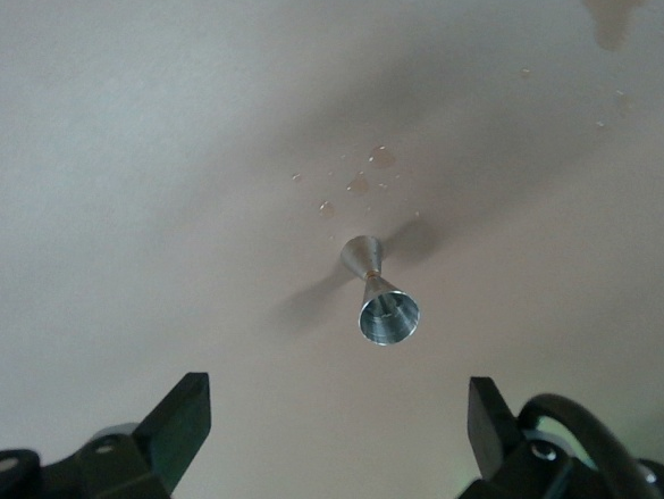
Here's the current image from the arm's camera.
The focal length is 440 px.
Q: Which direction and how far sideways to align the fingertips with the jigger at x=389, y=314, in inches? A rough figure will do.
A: Right by 1 in.
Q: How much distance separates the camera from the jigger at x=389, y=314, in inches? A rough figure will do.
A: About 14 in.
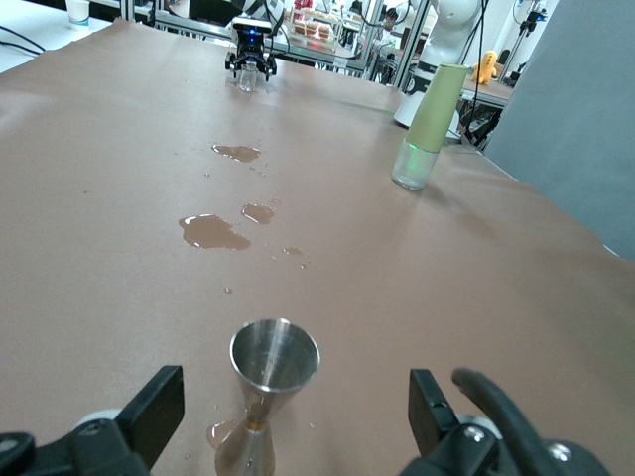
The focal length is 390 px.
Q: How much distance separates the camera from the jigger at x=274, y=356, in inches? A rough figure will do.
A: About 9 in.
